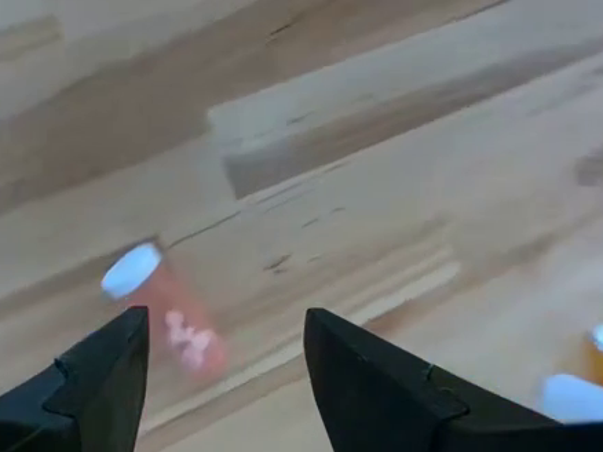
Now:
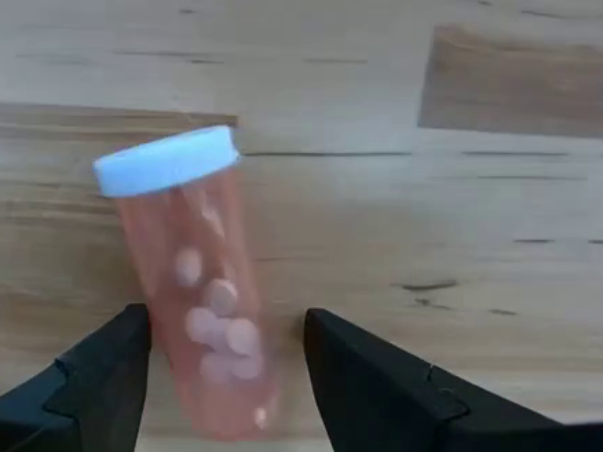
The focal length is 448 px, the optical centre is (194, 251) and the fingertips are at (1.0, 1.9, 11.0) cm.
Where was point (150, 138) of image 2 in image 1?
[117, 260]
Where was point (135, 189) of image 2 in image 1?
[127, 290]
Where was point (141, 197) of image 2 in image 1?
[132, 293]
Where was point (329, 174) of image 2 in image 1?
[208, 237]
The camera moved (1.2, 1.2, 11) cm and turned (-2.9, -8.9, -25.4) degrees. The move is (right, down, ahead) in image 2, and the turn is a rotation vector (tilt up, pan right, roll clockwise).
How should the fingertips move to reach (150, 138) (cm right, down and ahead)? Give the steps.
In image 1: (117, 260)
Lens distortion: small
Without the rotation = (117, 260) rotated by (2.9, 8.9, 25.4) degrees = (193, 220)
Shift in y = 220 - 138 = 82 px
Pixels from centre = 220 - 251 = -31 px
Depth = (focal length * move down - pixels from centre * move ahead) / shift = (448 * 1.2 - (-31) * 11) / 82 = (537.6 - (-341)) / 82 = 878.6 / 82 = 10.7 cm
Right of the camera = (x - centre x) * depth / focal length = (150 - 194) * 10.7 / 448 = -1.1 cm
Down from the camera = (y - centre y) * depth / focal length = (138 - 251) * 10.7 / 448 = -2.7 cm
From the fingertips = (right, down, depth) - fingertips = (-1.1, -2.7, 10.7) - (1.0, 1.9, 11.0) = (-2.1, -4.6, -0.3) cm
Is that point where the fingertips would close? no
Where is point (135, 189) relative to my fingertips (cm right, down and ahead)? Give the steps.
In image 1: (127, 290)
Lens distortion: small
Without the rotation = (127, 290) rotated by (2.9, 8.9, 25.4) degrees = (190, 251)
Shift in y = 251 - 189 = 62 px
Pixels from centre = 251 - 251 = 0 px
Depth = (focal length * move down - pixels from centre * move ahead) / shift = (448 * 1.2 - 0 * 11) / 62 = (537.6 - 0) / 62 = 537.6 / 62 = 8.7 cm
Right of the camera = (x - centre x) * depth / focal length = (135 - 194) * 8.7 / 448 = -1.1 cm
Down from the camera = (y - centre y) * depth / focal length = (189 - 251) * 8.7 / 448 = -1.2 cm
From the fingertips = (right, down, depth) - fingertips = (-1.1, -1.2, 8.7) - (1.0, 1.9, 11.0) = (-2.1, -3.1, -2.3) cm
Is that point where the fingertips would close? no
